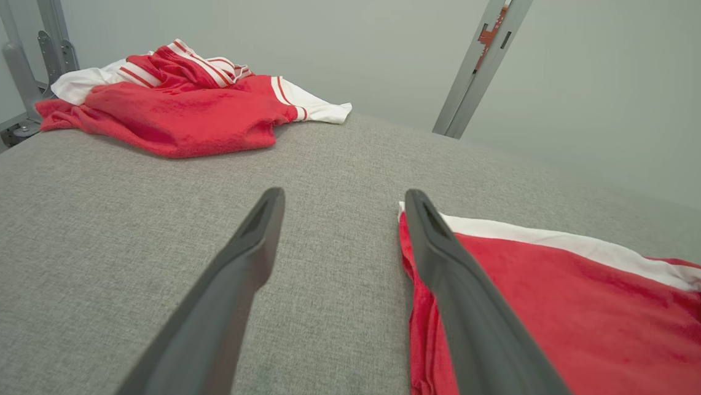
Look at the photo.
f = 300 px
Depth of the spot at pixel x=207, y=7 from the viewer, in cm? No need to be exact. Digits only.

62

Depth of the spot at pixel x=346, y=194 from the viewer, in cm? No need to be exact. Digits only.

27

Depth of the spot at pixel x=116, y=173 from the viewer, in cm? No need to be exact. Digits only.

23

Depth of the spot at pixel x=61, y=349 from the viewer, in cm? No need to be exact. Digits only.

14

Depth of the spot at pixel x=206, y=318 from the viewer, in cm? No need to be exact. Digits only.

6

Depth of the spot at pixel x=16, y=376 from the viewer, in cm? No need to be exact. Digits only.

13

